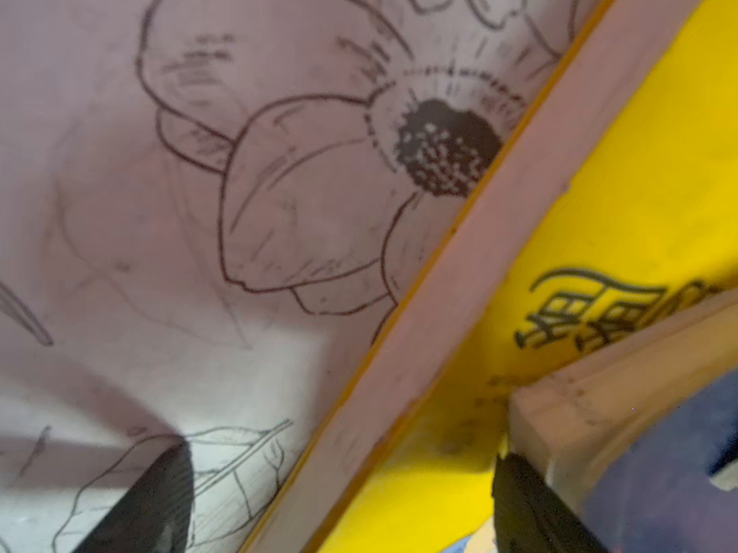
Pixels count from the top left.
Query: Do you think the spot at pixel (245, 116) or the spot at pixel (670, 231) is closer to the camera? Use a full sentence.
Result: Checking the spot at pixel (245, 116) against the spot at pixel (670, 231), the one with less depth is the spot at pixel (245, 116).
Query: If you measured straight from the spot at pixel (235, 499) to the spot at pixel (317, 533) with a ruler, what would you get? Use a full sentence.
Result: The actual distance between the spot at pixel (235, 499) and the spot at pixel (317, 533) is close to 21 mm.
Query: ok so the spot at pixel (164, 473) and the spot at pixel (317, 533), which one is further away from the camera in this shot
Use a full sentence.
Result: Between the spot at pixel (164, 473) and the spot at pixel (317, 533), the object deeper in the scene is the spot at pixel (317, 533).
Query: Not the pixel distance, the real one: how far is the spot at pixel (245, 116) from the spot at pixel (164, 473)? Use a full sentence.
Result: The distance from the spot at pixel (245, 116) to the spot at pixel (164, 473) is 61 mm.
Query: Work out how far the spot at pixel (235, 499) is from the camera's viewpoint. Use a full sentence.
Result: Along the camera's viewing axis, the spot at pixel (235, 499) is 109 mm out.
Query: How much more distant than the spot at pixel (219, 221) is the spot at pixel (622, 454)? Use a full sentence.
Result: Relative to the spot at pixel (219, 221), the spot at pixel (622, 454) is further back by 31 mm.
